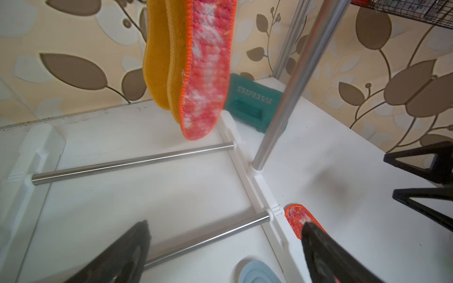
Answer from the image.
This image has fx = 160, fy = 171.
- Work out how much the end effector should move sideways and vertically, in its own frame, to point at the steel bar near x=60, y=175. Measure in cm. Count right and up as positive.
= -28.0, -8.1
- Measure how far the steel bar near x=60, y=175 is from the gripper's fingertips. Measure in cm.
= 32.8
